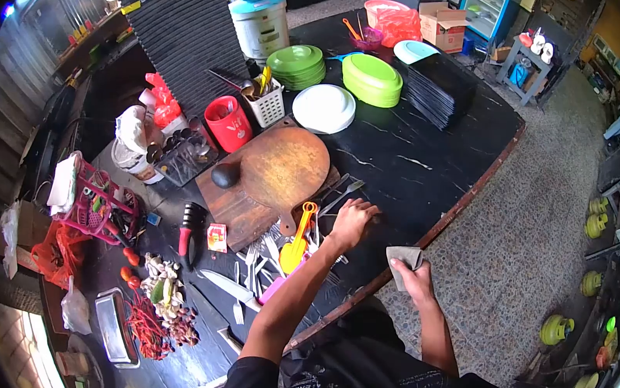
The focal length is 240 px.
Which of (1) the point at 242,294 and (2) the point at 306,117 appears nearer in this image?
(1) the point at 242,294

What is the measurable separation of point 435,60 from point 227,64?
719 mm

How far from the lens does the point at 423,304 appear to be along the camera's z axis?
408 millimetres

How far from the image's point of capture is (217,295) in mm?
583

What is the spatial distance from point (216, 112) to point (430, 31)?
7.971 feet

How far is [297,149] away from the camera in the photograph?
0.694 m

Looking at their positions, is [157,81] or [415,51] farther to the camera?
[415,51]

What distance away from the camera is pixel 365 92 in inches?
30.59

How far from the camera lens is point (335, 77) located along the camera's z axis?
88.2cm

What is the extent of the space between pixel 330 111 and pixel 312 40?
605mm

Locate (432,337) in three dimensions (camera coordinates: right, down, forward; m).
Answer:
(0.248, 0.303, 0.382)

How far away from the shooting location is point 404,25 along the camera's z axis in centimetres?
84.1

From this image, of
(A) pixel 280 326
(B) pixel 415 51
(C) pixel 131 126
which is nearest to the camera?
(A) pixel 280 326

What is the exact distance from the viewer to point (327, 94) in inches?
28.89

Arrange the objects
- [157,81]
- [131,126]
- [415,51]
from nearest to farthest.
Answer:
[131,126] → [157,81] → [415,51]

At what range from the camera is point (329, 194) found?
2.265 ft

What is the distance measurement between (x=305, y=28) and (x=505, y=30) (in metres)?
2.761

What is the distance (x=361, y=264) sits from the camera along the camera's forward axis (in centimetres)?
59.8

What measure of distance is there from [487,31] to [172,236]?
11.940ft

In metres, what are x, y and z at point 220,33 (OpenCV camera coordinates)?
(-0.263, -0.451, 0.529)

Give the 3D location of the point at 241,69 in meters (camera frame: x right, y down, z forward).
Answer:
(-0.227, -0.398, 0.674)

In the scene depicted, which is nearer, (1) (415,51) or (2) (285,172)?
(2) (285,172)

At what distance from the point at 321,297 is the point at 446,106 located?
2.252 feet
